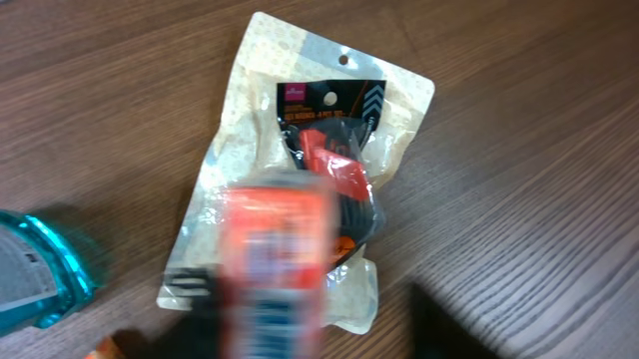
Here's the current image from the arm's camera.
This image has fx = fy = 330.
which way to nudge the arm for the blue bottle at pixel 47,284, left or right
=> left
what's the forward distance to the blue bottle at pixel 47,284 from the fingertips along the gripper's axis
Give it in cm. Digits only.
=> 5.3
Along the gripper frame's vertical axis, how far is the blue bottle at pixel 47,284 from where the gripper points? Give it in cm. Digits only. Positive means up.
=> -4.8
